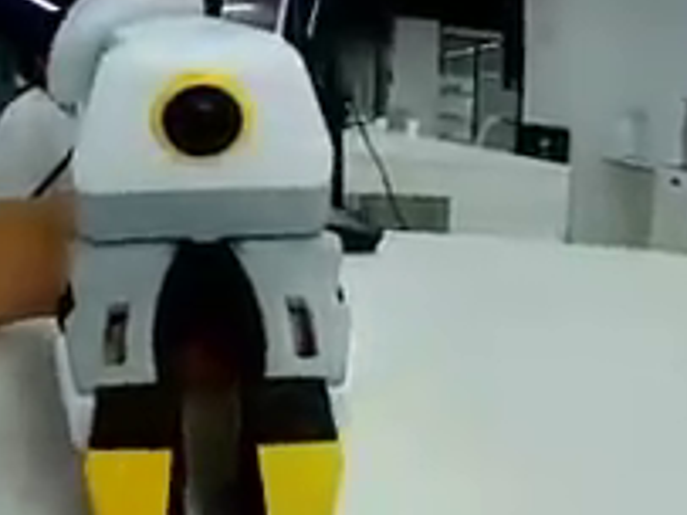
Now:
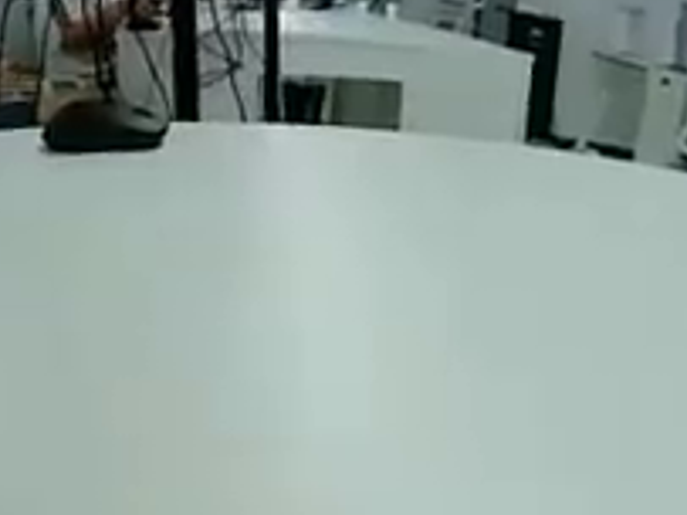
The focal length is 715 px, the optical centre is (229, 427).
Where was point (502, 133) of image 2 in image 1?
[543, 243]
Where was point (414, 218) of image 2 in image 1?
[644, 312]
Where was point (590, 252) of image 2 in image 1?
out of view
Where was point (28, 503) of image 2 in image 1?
out of view
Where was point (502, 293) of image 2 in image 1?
out of view
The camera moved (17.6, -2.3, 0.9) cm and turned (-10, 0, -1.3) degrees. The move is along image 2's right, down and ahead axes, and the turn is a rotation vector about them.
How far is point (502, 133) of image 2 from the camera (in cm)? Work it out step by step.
Same point in image 1: (543, 243)
Lens distortion: too large to triangulate
Estimated depth ~ 182.3 cm
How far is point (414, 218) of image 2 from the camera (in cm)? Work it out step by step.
Same point in image 1: (644, 312)
Lens distortion: too large to triangulate
Estimated depth ~ 39.1 cm
